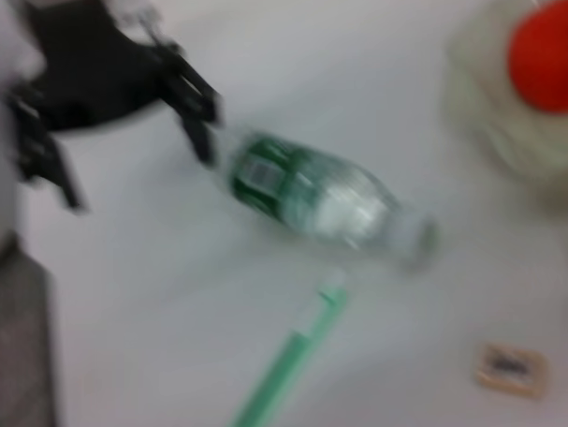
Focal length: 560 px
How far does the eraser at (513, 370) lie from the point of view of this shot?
~302 millimeters

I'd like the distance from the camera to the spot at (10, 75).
~813 millimeters

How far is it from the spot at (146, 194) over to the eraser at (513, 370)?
~338 millimeters

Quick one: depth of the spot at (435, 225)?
~390 millimeters

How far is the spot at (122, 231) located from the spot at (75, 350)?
~110 millimeters

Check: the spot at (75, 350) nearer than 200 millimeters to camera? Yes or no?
no

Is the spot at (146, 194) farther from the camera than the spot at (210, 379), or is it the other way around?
the spot at (146, 194)

